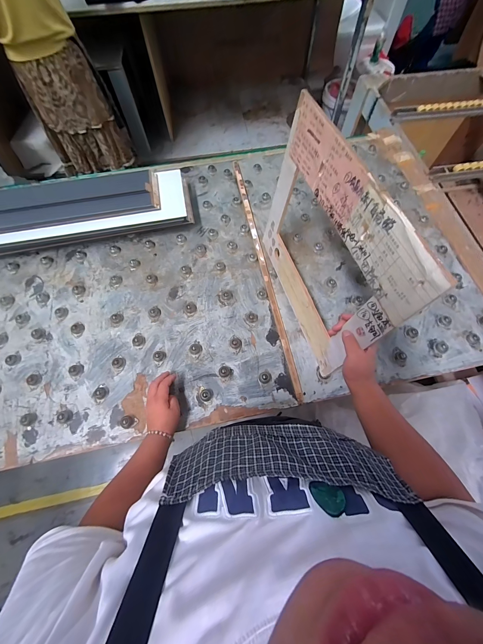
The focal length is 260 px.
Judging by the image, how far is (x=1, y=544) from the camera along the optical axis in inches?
48.10

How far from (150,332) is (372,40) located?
8.923ft

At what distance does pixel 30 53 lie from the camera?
1124 millimetres

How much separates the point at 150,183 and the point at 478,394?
4.654ft

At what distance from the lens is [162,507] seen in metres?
0.25

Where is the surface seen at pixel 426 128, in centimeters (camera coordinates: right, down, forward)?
(103.6, -108.2, 147.9)

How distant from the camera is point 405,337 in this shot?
0.68 m

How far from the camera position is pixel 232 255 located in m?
0.79

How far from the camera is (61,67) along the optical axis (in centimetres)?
118.1

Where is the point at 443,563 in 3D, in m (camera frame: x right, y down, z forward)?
(0.157, 0.188, 0.205)

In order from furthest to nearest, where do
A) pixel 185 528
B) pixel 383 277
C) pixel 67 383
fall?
pixel 67 383 → pixel 383 277 → pixel 185 528

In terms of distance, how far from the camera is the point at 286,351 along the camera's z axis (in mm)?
671

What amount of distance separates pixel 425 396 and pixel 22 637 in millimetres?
1075

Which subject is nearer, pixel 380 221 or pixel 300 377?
pixel 380 221

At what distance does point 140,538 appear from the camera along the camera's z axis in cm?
22.3

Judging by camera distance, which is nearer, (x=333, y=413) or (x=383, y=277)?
(x=383, y=277)

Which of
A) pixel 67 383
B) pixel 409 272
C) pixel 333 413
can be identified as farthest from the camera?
pixel 333 413

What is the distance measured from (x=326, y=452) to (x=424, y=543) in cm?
10.9

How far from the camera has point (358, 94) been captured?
1.21 m

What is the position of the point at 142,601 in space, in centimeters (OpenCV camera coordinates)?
(-6.8, 19.3, 18.2)

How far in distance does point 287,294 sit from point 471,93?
147.6 cm

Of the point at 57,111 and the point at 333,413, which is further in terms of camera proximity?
the point at 57,111

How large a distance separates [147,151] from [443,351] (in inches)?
80.34
